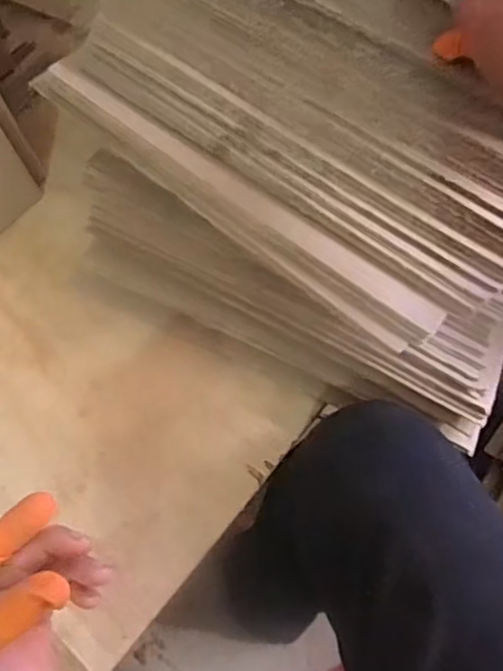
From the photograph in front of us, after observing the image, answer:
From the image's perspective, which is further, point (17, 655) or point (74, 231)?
point (74, 231)

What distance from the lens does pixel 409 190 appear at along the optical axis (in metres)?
0.45

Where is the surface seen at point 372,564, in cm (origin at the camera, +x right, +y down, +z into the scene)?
(8.4, 16.2, 44.7)

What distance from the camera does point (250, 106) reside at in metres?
0.46

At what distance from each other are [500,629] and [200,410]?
273 millimetres

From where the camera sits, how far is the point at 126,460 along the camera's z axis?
1.736ft

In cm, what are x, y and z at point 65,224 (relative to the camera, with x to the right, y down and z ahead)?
(-18.7, -11.1, 60.8)

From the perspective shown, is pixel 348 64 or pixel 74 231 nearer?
pixel 348 64

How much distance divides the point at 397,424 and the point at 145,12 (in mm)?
357

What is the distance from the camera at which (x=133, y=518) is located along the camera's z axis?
0.51 m

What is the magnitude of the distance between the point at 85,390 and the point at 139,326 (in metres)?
0.08

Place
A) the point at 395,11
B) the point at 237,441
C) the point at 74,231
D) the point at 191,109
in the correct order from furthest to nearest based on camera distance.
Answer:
the point at 74,231
the point at 237,441
the point at 191,109
the point at 395,11

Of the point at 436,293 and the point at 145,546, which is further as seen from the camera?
the point at 145,546

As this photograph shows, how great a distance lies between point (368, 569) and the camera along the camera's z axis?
44.8 centimetres

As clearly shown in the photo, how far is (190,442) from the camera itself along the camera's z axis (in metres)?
0.53

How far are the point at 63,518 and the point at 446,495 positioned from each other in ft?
0.98

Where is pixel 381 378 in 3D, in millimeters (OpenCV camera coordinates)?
(100, 33, 495)

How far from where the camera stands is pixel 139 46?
1.553 ft

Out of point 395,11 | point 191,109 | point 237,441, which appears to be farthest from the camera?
point 237,441

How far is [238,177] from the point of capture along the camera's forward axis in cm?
47.0

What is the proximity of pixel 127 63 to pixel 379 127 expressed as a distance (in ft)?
0.65

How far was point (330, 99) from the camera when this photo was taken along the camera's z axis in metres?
0.45

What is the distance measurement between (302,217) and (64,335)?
254 mm
